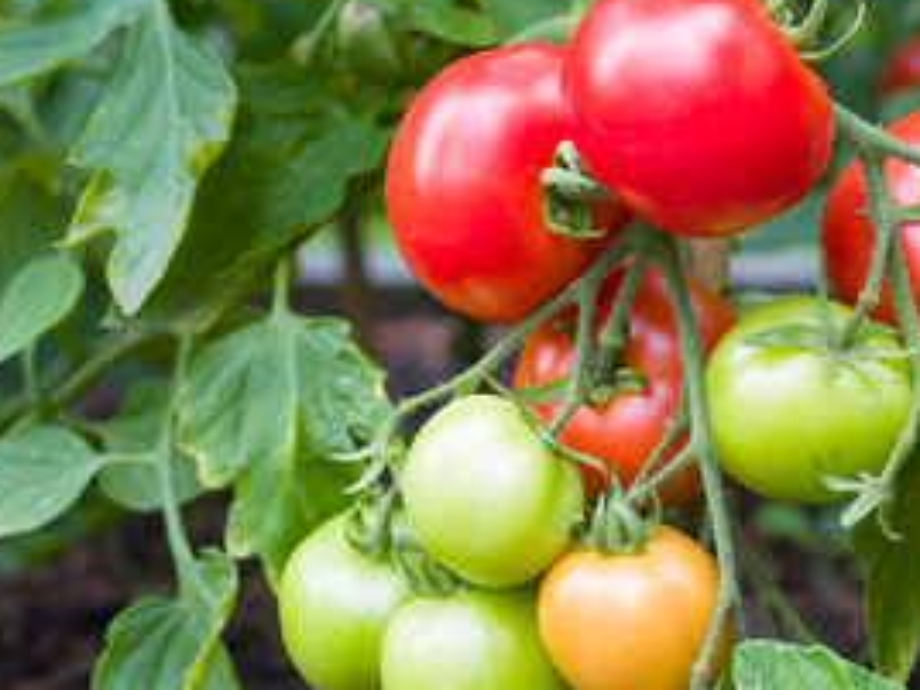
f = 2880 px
### I'd like to know the width of the red tomato at [485, 187].
6.3 centimetres

### Kindly provide the distance between the red tomato at [485, 187] and the orange tomato at [629, 623].
10.9 centimetres

### Please report the distance between the lens and the orange tomato at [629, 623].
63.5 centimetres

